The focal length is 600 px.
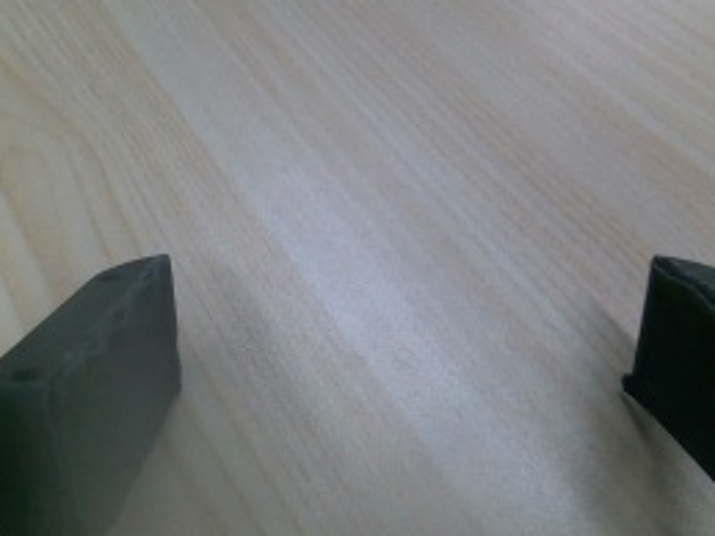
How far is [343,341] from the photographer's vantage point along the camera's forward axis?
107 mm

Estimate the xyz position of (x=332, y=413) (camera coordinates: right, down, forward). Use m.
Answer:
(-0.004, 0.024, 0.101)

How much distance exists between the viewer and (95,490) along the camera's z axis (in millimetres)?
63

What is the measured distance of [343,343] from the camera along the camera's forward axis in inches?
4.18

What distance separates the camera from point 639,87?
0.134 metres

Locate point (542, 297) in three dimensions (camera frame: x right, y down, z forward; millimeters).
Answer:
(34, 5, 110)

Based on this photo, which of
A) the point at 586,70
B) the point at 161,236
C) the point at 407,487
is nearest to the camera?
the point at 407,487

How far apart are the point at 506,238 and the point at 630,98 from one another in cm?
4.9

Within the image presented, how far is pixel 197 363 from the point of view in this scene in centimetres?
10.5

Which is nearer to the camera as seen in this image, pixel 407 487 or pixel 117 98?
pixel 407 487

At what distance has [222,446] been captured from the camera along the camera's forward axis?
0.098 m

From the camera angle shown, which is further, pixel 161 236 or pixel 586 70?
pixel 586 70

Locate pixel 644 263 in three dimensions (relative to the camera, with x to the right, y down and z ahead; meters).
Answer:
(0.054, -0.001, 0.113)

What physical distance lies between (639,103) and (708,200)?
0.088ft

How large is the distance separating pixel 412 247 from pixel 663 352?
48mm

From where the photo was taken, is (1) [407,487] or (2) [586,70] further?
(2) [586,70]

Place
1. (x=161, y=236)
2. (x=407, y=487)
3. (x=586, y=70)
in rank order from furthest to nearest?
1. (x=586, y=70)
2. (x=161, y=236)
3. (x=407, y=487)

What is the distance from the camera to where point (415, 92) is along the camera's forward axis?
0.133 m

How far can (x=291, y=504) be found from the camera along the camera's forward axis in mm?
94

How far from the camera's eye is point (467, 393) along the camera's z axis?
0.335 feet

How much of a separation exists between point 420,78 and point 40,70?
0.088m

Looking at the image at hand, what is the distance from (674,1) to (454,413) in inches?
4.72

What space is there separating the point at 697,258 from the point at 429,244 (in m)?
0.051
